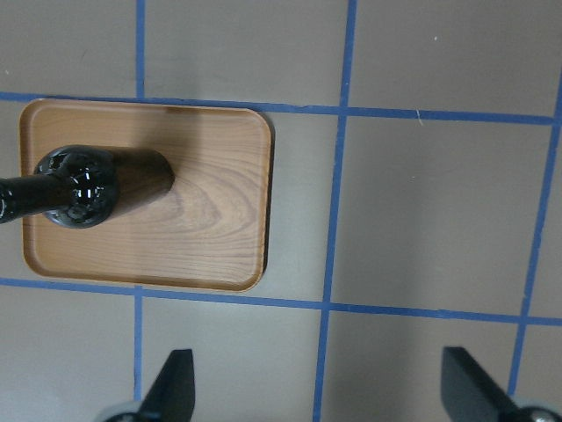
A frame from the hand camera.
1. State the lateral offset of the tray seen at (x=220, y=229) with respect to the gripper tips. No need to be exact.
Left by 0.09 metres
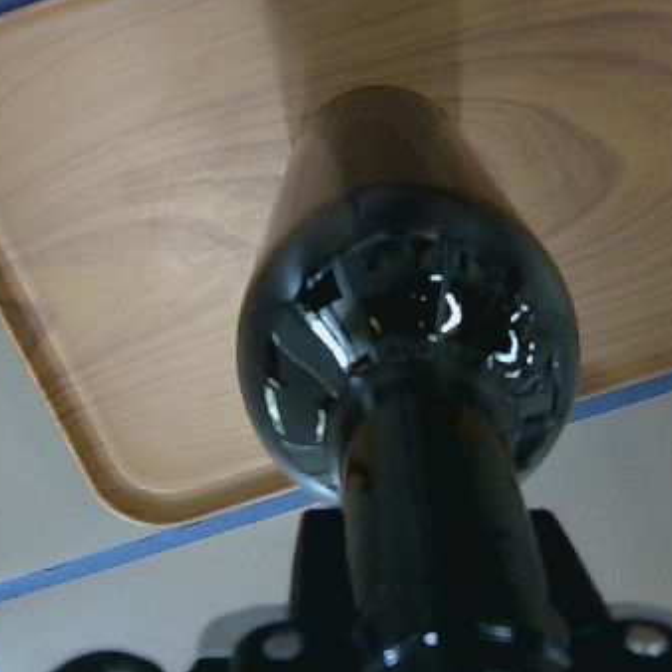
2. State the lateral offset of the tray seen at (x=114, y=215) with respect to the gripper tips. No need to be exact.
Left by 0.11 metres
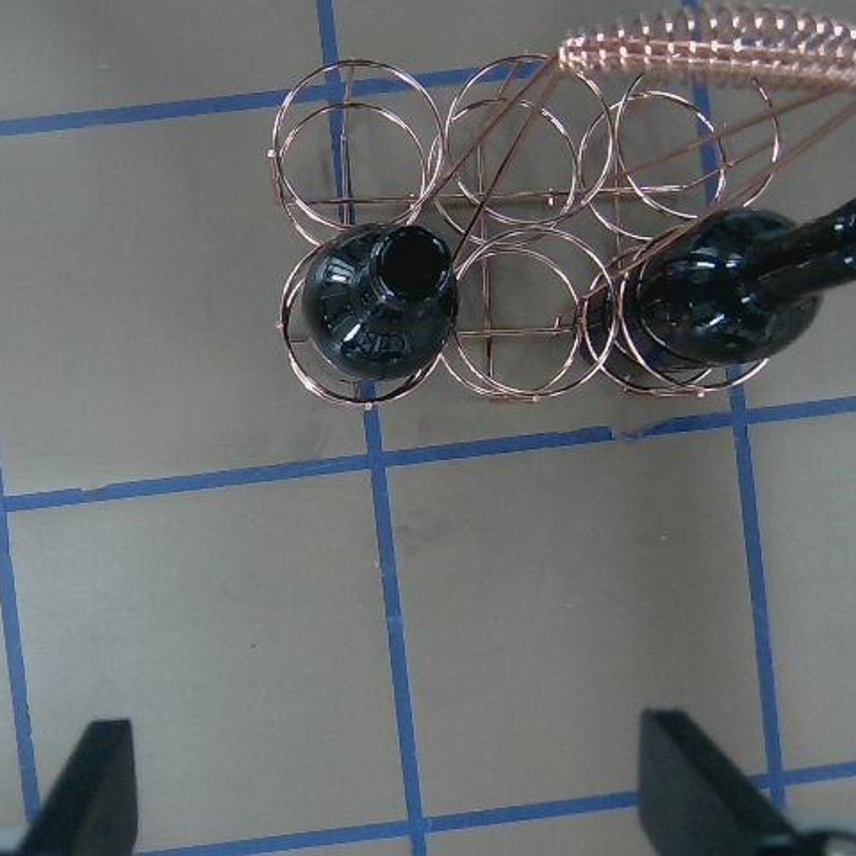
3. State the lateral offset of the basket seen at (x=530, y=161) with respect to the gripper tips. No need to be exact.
Right by 0.12 metres
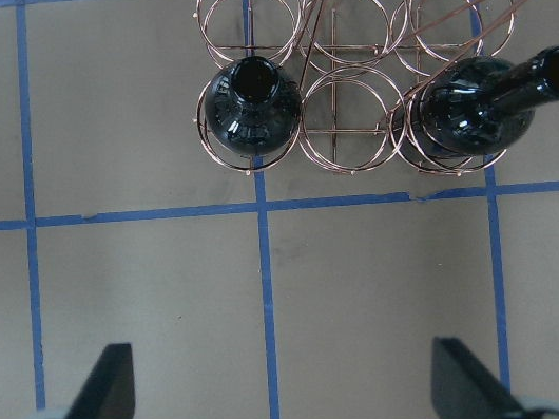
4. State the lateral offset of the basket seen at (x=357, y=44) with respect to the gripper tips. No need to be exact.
Right by 0.10 metres
